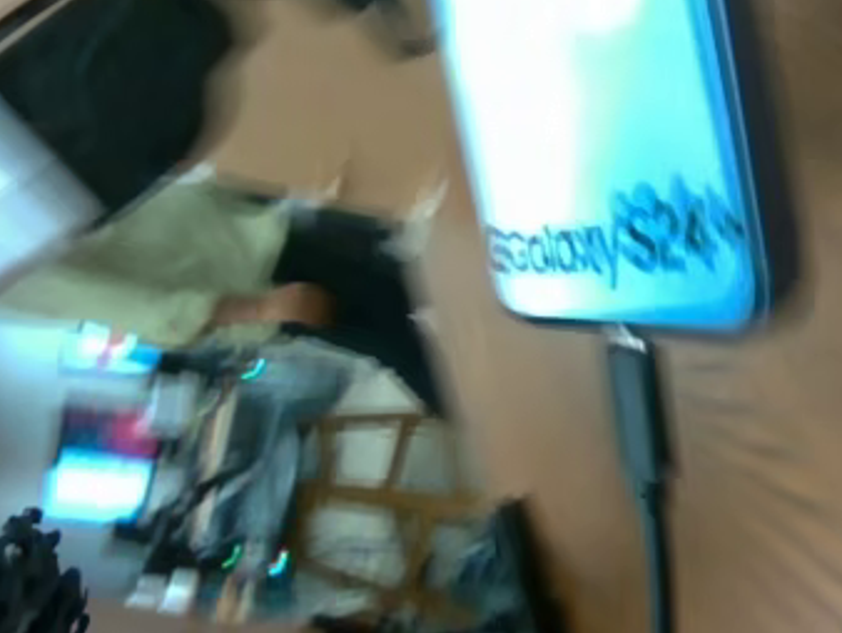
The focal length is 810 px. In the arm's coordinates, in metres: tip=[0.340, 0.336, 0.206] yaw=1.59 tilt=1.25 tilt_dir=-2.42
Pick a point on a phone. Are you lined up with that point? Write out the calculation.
Phone: at (591, 3)
Spot straight below the gripper: right of the picture
Gap right in the picture: about 0.022 m, after correcting for the viewing angle (in raw pixels, the point is left of the landing spot)
Gap up in the picture: about 0.070 m
Picture right, in the arm's axes = (cos(yaw), sin(yaw)) = (cos(1.59), sin(1.59)) = (-0.019, 1.000)
Picture up, in the arm's axes = (-sin(yaw), cos(yaw)) = (-1.000, -0.019)
Move = gap right * picture right + gap up * picture up = 0.022 * (-0.019, 1.000) + 0.070 * (-1.000, -0.019) = (-0.070, 0.021) m
Goal = tip + move = (0.340, 0.336) + (-0.070, 0.021) = (0.270, 0.357) m
Length of the move = sqrt((-0.070)^2 + 0.021^2) = 0.073 m
Lined up (within 0.02 m)? 0.073 >= 0.02, so no
